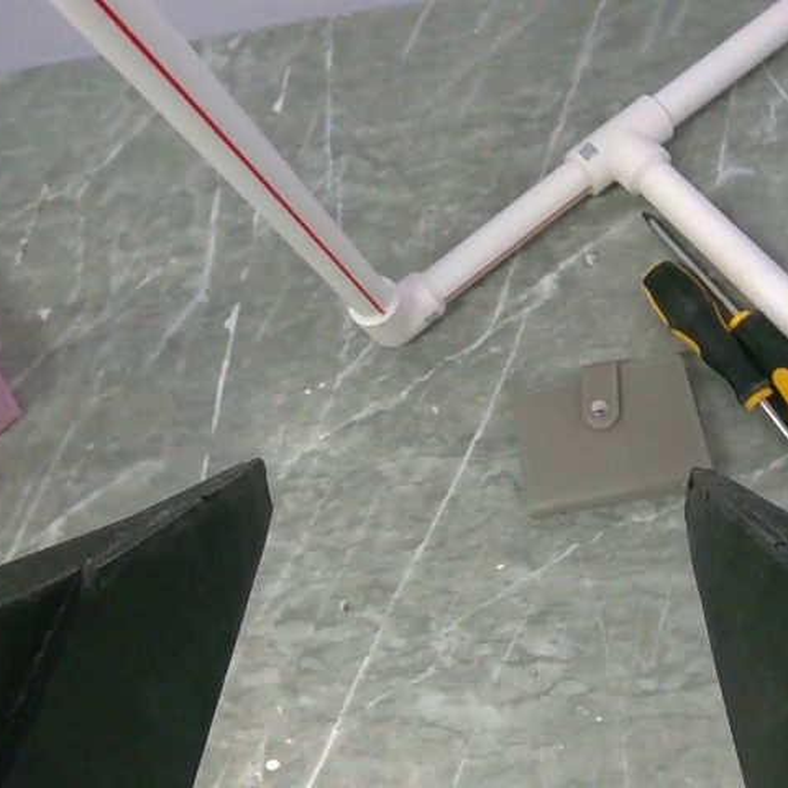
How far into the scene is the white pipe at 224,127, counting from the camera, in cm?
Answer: 28.0
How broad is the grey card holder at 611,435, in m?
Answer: 0.103
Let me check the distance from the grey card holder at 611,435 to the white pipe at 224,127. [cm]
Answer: 25.4
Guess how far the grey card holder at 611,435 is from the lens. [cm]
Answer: 41.3
